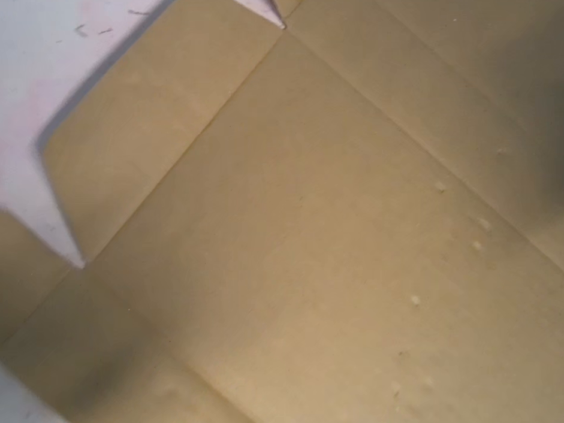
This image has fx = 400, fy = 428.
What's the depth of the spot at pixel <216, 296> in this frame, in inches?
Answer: 7.3 inches
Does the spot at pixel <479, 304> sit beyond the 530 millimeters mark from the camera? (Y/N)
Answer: N
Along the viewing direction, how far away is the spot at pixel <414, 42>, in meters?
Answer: 0.258 meters
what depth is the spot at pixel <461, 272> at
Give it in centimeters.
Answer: 22.8 centimeters
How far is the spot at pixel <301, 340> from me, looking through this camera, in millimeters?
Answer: 192 millimeters
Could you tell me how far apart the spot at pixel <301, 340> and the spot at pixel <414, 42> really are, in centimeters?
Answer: 17.2 centimeters
